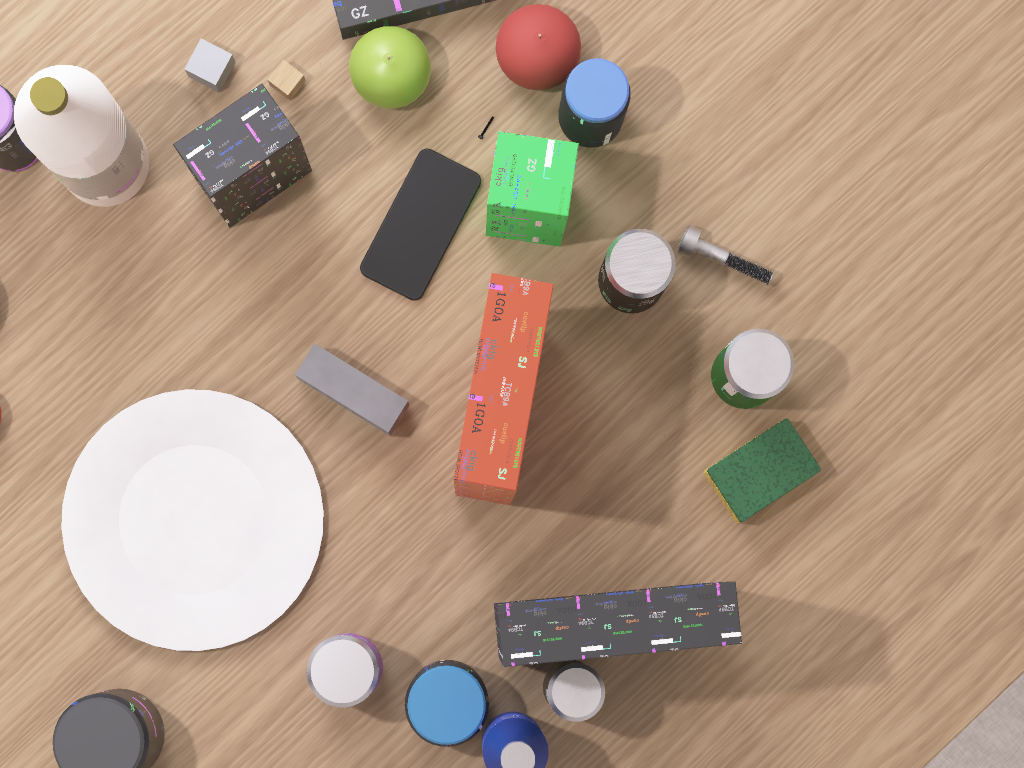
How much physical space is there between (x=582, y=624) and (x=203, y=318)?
1.794 feet

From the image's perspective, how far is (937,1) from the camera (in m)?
2.299

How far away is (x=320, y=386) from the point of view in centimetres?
219.7

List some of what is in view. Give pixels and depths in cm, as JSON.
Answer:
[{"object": "box", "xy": [245, 155], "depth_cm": 209.5}, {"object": "jar", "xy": [594, 103], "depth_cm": 215.6}]

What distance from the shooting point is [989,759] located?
3.119m

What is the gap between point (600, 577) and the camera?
2239 millimetres

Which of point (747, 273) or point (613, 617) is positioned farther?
point (747, 273)

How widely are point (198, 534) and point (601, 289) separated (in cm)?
45.9

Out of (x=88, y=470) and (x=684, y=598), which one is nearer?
(x=684, y=598)

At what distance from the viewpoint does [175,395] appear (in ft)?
7.326

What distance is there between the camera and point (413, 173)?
7.428ft

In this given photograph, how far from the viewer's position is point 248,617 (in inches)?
87.26

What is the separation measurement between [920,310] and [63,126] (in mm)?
854

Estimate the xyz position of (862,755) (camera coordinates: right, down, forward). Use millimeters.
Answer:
(340, 361, 2228)

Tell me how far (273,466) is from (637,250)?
414mm

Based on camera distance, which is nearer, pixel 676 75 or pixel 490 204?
pixel 490 204

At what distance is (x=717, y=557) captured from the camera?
2.243 meters

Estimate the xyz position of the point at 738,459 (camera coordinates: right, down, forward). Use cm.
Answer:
(21.9, 7.3, 221.5)
